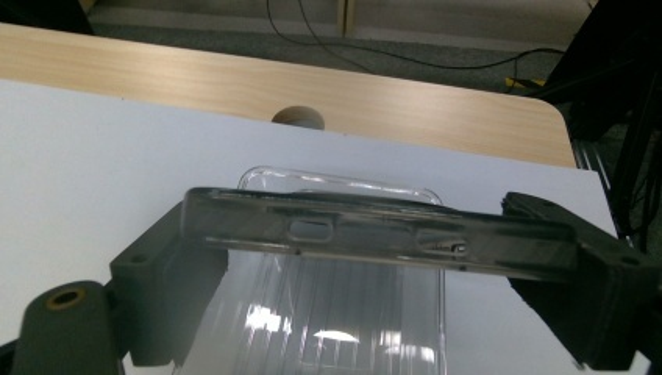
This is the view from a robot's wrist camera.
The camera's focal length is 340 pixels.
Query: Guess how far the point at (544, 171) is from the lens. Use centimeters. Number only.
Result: 26.6
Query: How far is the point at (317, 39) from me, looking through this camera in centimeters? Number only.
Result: 148.0
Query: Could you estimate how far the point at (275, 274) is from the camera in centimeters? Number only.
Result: 21.7
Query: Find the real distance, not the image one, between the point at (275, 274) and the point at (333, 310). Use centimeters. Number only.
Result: 4.3
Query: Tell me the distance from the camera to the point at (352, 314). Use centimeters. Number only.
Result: 20.5
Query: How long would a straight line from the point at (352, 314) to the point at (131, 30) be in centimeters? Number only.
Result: 177.9
